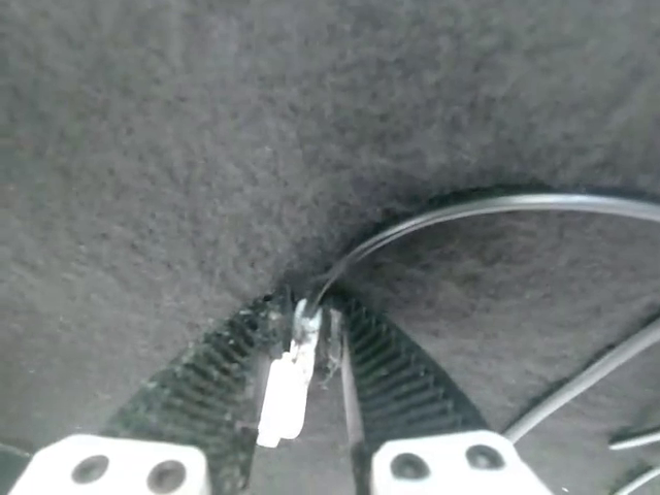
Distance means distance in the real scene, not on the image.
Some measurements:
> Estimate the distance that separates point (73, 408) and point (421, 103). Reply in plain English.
17.5 centimeters
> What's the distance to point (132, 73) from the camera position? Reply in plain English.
It's 7.8 centimeters away.
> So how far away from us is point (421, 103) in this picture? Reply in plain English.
Somewhere near 7.7 centimeters.
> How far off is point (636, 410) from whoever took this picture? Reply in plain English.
Somewhere near 14.0 centimeters.
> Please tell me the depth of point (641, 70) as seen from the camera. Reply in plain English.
The camera is 7.0 centimeters from point (641, 70).
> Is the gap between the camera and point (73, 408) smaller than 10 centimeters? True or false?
False.
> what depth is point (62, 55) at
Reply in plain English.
Maybe 7.7 centimeters.
